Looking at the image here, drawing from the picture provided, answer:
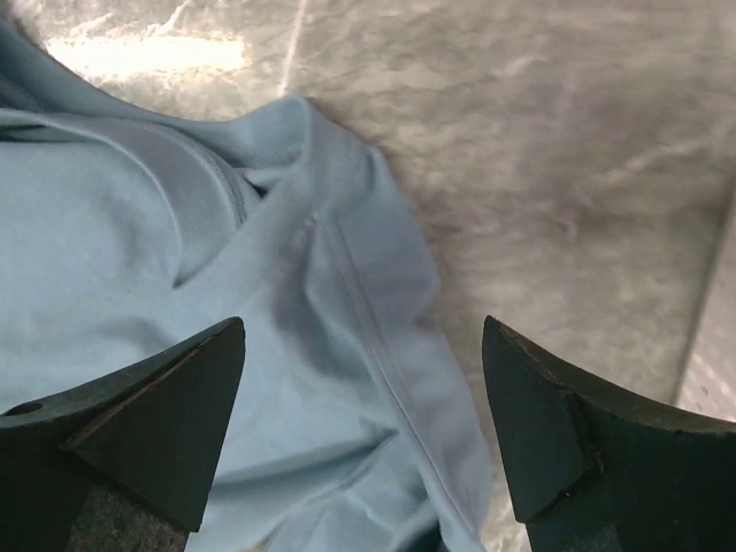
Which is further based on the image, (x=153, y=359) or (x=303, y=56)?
(x=303, y=56)

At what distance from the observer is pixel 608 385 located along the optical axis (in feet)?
0.297

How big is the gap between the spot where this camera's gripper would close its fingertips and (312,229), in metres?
0.061

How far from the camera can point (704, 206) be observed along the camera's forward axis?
22.7cm

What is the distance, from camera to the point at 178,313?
217 millimetres

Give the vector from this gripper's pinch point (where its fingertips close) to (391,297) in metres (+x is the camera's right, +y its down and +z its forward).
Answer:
(0.012, -0.008, 0.055)

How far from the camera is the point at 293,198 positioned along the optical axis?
0.184 metres

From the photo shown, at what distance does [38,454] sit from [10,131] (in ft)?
0.525

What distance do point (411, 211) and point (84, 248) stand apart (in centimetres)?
14.5

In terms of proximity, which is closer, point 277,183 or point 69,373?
point 277,183

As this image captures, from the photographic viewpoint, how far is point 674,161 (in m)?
0.217

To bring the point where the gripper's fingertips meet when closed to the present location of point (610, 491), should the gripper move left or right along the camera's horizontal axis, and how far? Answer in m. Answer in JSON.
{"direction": "right", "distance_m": 0.040}

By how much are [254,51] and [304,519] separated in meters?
0.245

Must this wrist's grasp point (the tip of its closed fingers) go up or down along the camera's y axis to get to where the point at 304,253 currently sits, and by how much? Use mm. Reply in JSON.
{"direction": "up", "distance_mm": 27}

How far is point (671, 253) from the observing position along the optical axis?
0.236 meters

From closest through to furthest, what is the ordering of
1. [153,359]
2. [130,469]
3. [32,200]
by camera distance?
1. [130,469]
2. [153,359]
3. [32,200]

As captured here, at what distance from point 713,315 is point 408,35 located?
8.07 inches

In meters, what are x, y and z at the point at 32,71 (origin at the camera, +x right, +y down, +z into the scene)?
(-0.140, -0.082, 0.182)

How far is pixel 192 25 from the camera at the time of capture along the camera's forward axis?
18.2 cm

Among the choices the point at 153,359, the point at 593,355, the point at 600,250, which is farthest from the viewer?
the point at 593,355

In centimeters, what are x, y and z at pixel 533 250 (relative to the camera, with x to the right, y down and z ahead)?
(7.9, -1.2, 23.0)

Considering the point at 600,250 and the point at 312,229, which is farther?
the point at 600,250

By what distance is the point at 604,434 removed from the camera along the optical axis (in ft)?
0.222

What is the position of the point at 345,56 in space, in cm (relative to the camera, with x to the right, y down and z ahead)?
(-1.3, -9.2, 19.1)

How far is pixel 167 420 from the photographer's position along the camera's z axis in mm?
96

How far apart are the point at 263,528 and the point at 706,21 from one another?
32.7 centimetres

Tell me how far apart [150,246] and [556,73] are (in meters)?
0.195
